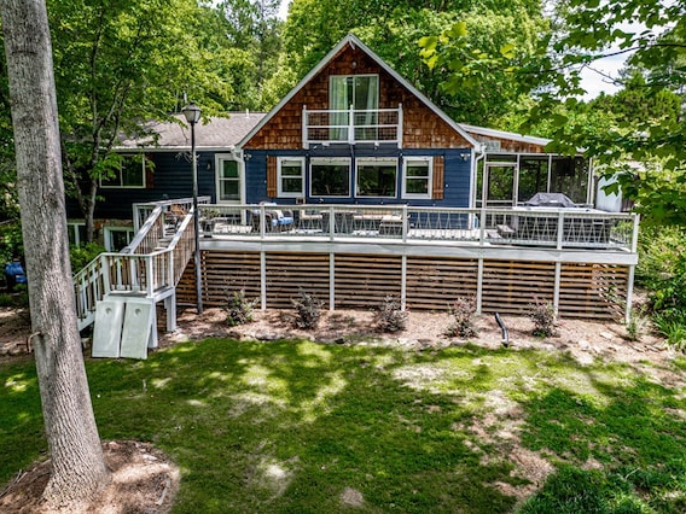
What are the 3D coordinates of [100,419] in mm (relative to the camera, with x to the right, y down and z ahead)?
(-3205, 2150, 6504)

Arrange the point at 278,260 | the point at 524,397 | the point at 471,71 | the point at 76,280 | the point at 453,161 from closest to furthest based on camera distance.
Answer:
the point at 471,71 < the point at 524,397 < the point at 76,280 < the point at 278,260 < the point at 453,161

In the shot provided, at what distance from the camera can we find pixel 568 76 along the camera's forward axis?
171 inches

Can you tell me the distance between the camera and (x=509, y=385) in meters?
7.49

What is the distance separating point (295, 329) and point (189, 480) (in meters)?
5.09

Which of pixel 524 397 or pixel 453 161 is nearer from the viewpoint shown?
pixel 524 397

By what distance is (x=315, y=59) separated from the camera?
2299cm

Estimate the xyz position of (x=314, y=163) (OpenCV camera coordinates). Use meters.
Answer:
(-0.86, -2.84, 14.90)

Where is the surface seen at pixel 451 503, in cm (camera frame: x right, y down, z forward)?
(106, 243, 482)

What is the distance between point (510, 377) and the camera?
25.6 ft

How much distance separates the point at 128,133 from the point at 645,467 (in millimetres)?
14212

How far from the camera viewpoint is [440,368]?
8.15m

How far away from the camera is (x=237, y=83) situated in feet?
109

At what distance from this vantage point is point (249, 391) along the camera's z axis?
7.40 meters

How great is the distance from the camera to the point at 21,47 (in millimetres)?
4273

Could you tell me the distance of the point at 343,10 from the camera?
883 inches

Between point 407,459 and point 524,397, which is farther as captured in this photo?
point 524,397

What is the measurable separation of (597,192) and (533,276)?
12031 mm

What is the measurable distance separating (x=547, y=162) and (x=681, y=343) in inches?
441

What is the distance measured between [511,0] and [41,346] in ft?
74.0

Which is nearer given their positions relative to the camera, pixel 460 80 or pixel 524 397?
pixel 460 80

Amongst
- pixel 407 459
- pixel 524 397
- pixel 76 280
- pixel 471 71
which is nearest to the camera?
pixel 471 71

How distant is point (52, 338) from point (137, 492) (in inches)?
69.3
